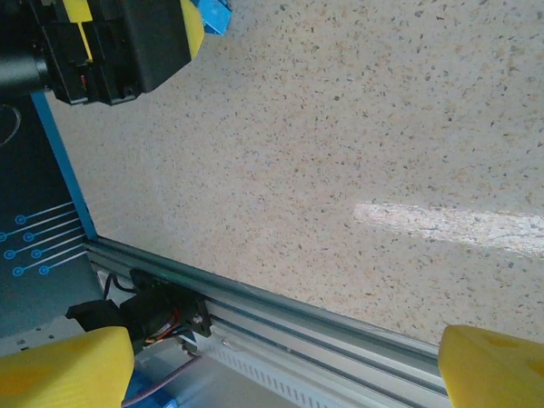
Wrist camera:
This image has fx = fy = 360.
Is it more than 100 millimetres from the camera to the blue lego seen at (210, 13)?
Yes

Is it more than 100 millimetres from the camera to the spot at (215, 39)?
Yes

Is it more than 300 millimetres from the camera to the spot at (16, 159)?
Yes

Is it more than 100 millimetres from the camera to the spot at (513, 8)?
Yes

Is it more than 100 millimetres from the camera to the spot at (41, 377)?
No

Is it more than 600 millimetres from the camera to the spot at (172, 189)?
No

